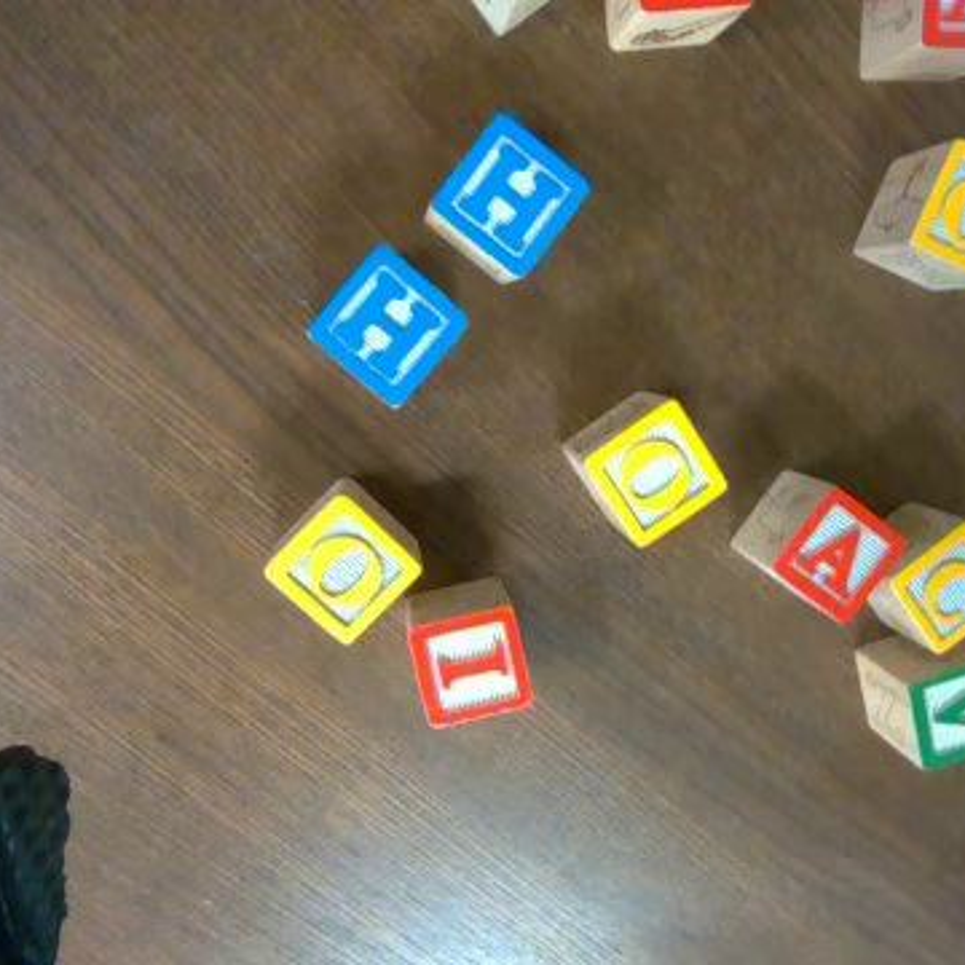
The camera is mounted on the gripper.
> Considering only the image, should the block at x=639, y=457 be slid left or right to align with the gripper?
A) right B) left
B
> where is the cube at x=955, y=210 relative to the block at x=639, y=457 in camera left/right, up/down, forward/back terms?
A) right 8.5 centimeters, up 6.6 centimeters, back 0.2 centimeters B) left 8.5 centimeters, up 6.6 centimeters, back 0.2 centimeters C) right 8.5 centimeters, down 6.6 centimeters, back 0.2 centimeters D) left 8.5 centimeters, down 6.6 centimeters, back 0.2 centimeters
A
